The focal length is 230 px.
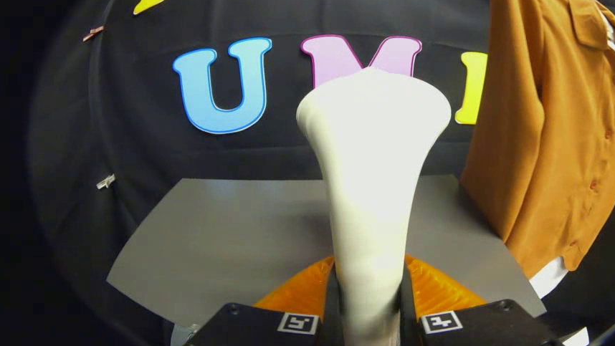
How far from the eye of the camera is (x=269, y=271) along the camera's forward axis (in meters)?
0.23

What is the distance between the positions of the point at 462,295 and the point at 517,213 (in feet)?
0.61

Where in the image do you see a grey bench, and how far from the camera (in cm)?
(222,234), 29.0 cm

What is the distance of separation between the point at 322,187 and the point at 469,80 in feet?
2.15

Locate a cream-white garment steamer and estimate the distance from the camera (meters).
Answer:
(371, 177), 0.107 meters

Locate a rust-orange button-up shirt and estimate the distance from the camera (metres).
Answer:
(552, 119), 0.126 metres

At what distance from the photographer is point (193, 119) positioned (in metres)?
0.68

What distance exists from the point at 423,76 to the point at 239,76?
0.55 meters

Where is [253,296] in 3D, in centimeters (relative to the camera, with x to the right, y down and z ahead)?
(-6.3, 13.9, 20.1)

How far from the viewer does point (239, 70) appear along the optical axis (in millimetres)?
602

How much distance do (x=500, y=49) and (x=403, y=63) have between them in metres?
0.50

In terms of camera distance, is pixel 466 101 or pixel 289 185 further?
pixel 466 101

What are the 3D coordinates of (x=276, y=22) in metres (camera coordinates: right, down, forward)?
(-0.122, -0.470, 0.529)

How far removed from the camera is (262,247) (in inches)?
10.49

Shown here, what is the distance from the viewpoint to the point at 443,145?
27.15 inches

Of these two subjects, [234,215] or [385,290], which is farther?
[234,215]

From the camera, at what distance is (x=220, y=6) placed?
49.1 centimetres

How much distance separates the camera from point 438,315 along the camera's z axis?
0.06m

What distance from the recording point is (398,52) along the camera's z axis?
1.841 feet

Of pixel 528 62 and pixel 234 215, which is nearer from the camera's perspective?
pixel 528 62
